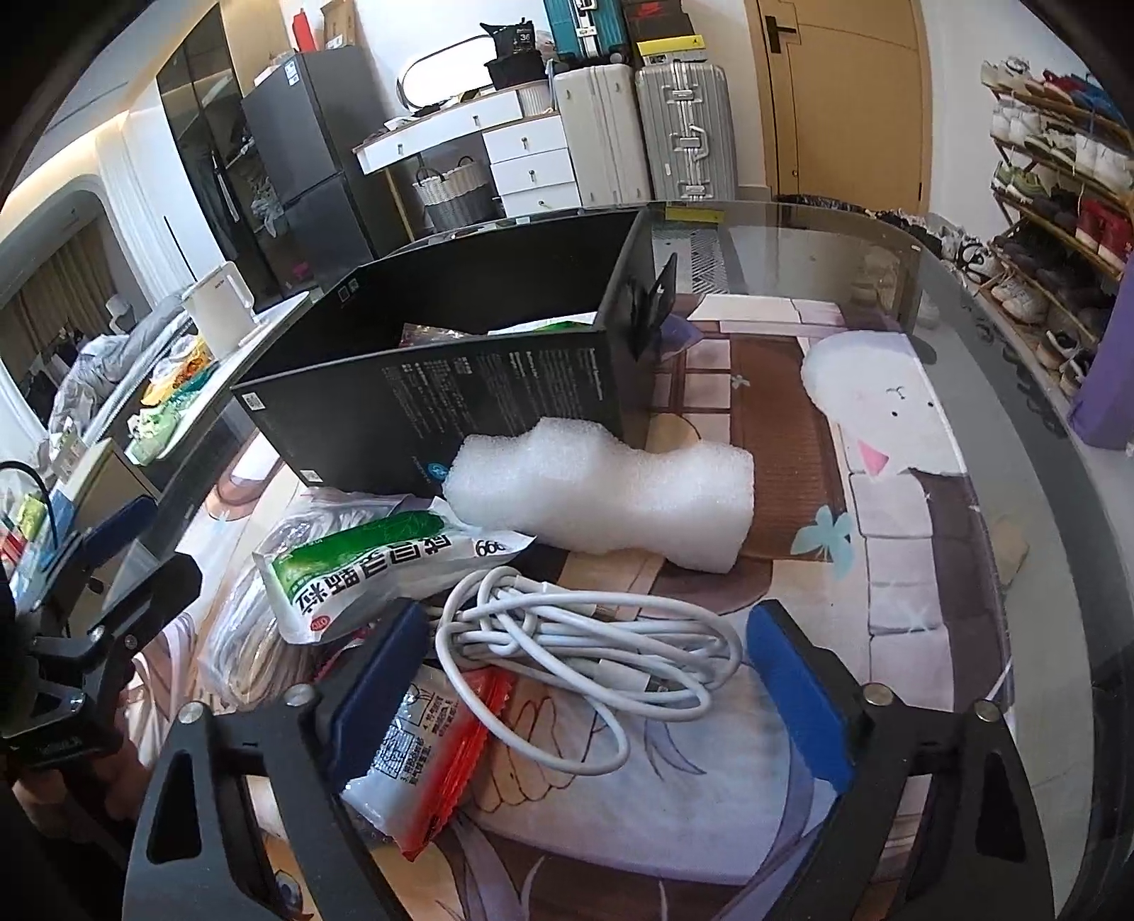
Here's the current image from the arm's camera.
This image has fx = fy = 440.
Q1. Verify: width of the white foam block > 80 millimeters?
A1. No.

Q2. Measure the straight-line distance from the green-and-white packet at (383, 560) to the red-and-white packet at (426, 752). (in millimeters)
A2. 53

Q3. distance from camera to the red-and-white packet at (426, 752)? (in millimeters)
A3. 91

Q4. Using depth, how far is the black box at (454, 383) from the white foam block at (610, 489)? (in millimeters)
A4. 54

